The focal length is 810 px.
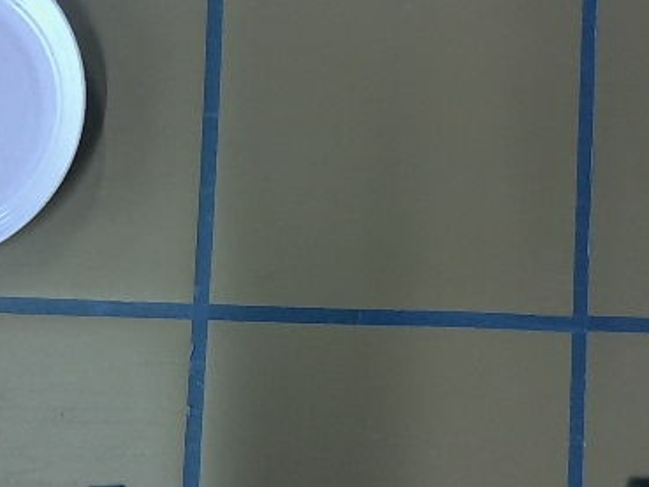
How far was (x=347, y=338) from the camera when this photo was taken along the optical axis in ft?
1.659

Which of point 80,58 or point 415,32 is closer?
point 80,58

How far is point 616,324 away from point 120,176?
1.065 feet

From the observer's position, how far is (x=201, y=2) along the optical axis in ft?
1.632

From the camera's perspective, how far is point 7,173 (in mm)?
482

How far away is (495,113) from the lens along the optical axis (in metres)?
0.516

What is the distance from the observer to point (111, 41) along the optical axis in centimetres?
49.2

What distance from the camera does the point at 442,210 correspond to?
512 millimetres

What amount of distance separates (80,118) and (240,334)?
16.0 cm

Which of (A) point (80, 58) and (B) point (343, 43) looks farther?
(B) point (343, 43)

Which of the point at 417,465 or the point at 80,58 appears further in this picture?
the point at 417,465

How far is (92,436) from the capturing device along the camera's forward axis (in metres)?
0.490

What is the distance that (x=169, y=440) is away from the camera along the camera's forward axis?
0.495 meters

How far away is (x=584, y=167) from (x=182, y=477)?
1.038 ft

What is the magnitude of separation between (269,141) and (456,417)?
8.14 inches

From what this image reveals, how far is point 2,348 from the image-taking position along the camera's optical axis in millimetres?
485

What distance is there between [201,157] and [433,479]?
0.803 ft

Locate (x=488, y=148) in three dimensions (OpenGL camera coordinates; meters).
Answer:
(0.104, 0.060, -0.515)

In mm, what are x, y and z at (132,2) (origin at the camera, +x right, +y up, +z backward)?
(-118, 149, -493)

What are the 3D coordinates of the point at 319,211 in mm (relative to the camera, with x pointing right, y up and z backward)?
(-3, 20, -504)

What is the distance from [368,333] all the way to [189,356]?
11.1 centimetres
